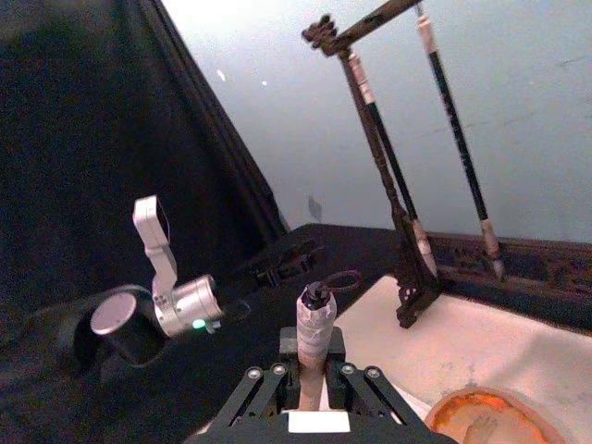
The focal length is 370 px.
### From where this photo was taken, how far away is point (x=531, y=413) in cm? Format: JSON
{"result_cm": 28.1}

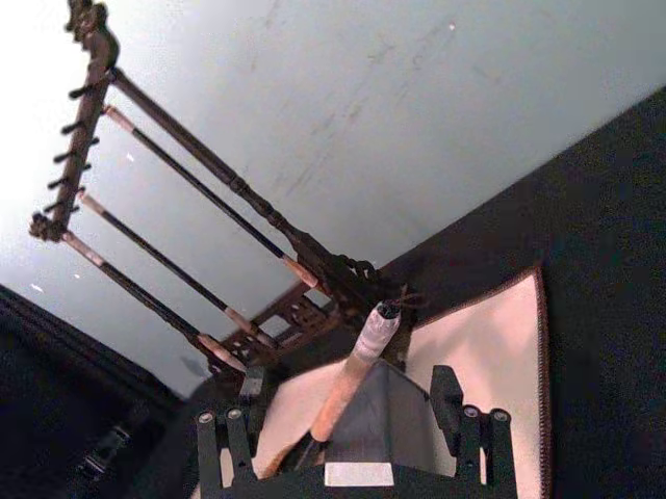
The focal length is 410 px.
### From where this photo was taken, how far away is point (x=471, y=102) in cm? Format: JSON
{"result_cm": 38.4}

